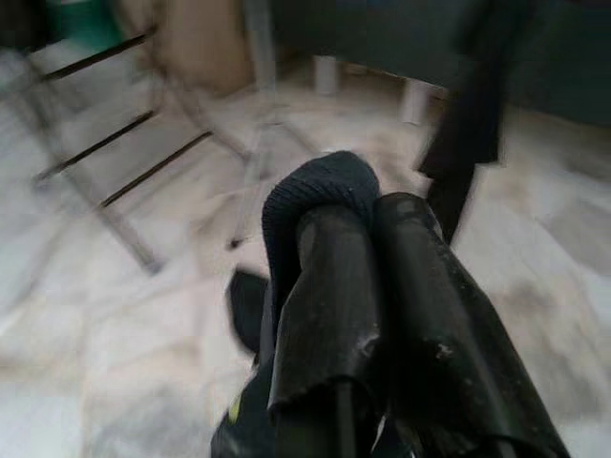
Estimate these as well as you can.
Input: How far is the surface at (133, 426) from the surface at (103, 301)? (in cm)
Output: 31.3
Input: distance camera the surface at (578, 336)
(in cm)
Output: 83.8
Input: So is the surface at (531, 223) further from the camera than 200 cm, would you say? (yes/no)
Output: No.
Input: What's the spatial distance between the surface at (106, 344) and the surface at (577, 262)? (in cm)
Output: 113.9
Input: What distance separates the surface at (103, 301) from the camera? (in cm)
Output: 92.2
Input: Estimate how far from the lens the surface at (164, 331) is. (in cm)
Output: 87.1
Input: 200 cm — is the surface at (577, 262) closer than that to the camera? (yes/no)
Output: Yes.
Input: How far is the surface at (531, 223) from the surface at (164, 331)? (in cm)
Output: 97.5
